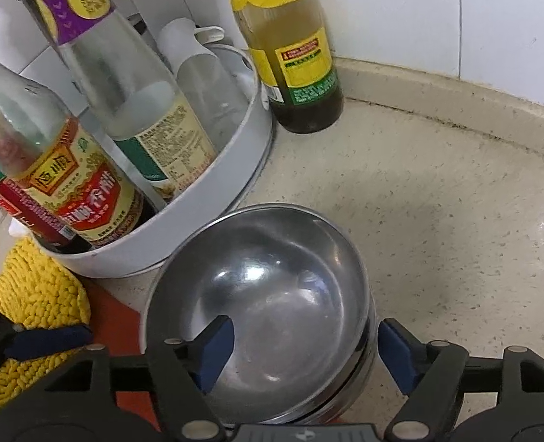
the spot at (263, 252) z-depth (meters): 0.19
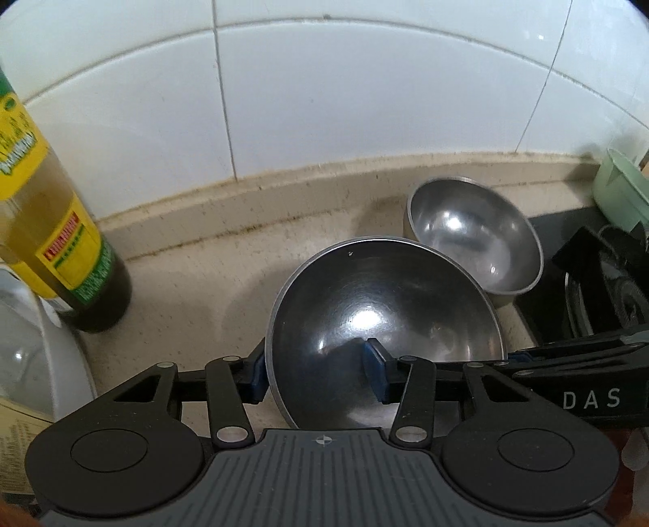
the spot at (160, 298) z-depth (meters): 0.22
